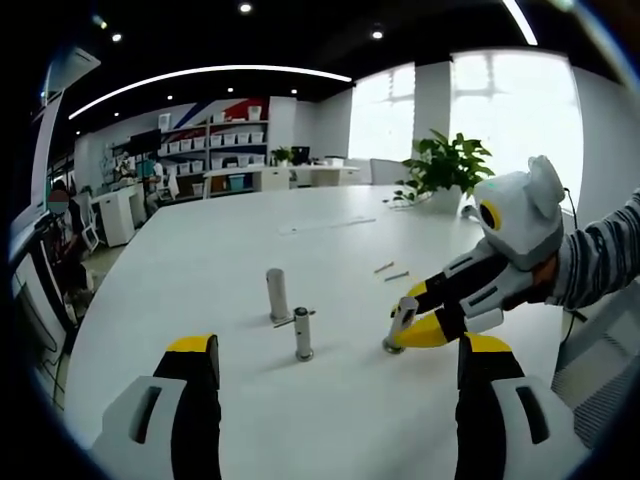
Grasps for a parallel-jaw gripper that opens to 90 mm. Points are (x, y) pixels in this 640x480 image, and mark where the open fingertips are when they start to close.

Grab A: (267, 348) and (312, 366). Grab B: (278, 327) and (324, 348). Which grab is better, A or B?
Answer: B

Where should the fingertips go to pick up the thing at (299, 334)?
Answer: [[283, 336], [321, 334]]

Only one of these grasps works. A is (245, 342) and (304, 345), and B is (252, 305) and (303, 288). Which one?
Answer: B

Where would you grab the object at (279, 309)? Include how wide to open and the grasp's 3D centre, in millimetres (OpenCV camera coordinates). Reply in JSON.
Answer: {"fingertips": [[250, 294], [305, 297]], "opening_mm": 63, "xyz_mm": [-63, 58, 227]}

